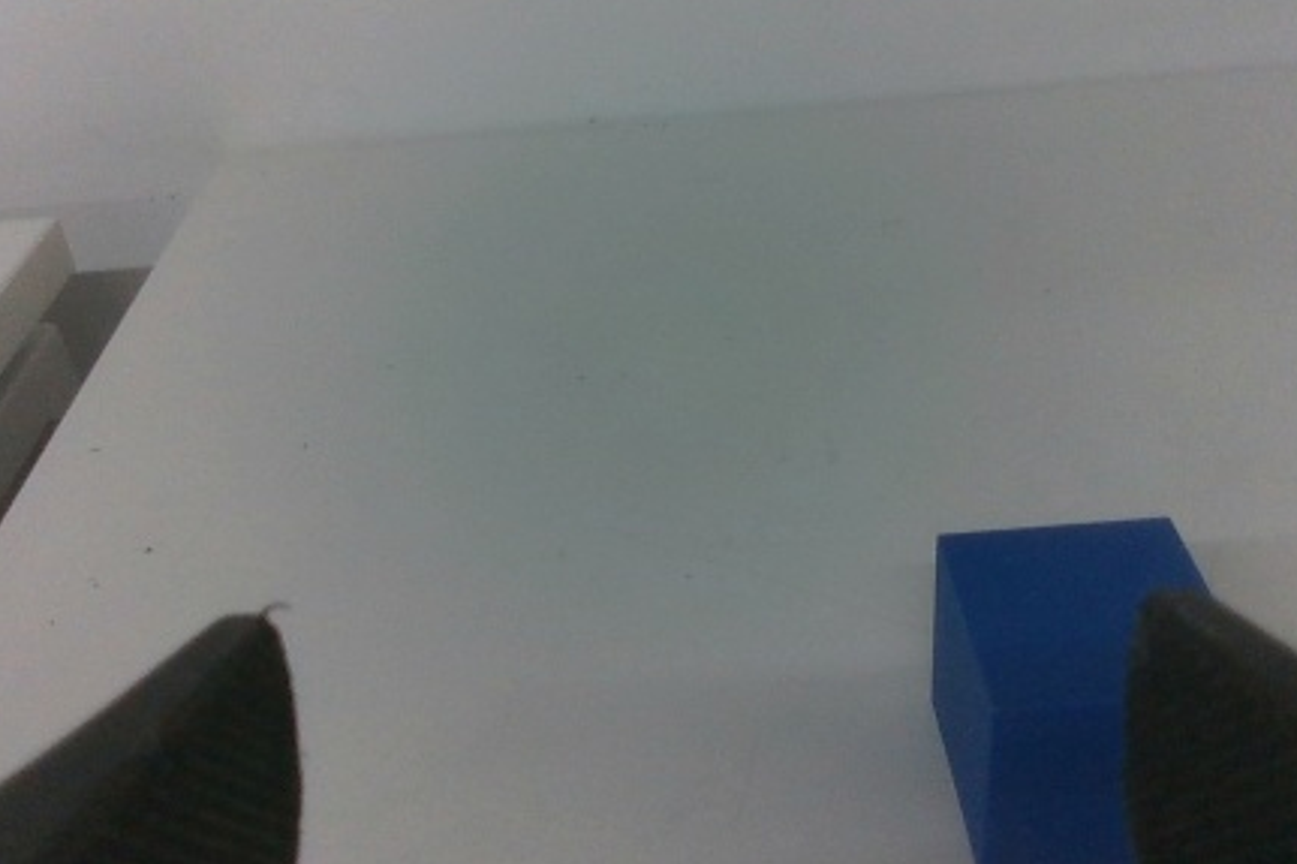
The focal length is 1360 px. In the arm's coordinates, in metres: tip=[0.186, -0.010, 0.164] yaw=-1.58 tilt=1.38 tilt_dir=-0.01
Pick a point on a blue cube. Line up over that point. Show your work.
Blue cube: pixel (1057, 687)
Spot straight below the gripper: below the image
Gap right in the image ≈ 0.064 m
Gap up in the image ≈ 0.096 m
Image right, in the arm's axes = (cos(yaw), sin(yaw)) = (cos(-1.58), sin(-1.58)) = (-0.009, -1.000)
Image up, in the arm's axes = (-sin(yaw), cos(yaw)) = (1.000, -0.009)
Move = gap right × image right + gap up × image up = 0.064 × (-0.009, -1.000) + 0.096 × (1.000, -0.009) = (0.095, -0.065) m
New position = tip + move = (0.186, -0.010) + (0.095, -0.065) = (0.281, -0.075) m
Length of the move = √(0.095² + (-0.065)²) = 0.115 m
Already lined up (within 0.02 m)? 0.115 ≥ 0.02, so no
